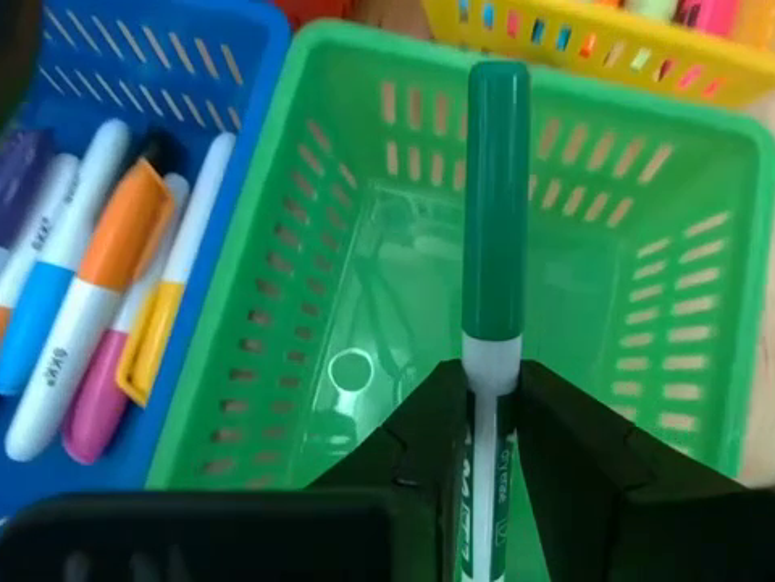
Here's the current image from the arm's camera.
1. With x increasing toward the image's left edge, which of the orange-capped marker seen at column 136, row 217 or the purple cap seen at column 2, row 194 has the smaller x?
The orange-capped marker
2. If a person described the orange-capped marker seen at column 136, row 217 as being to the left of the purple cap seen at column 2, row 194 here, did they make an error?
Yes
3. If the blue marker seen at column 60, row 257 were slid sideways to the farther side edge of the photo, which edge would it reach, right or left?
Right
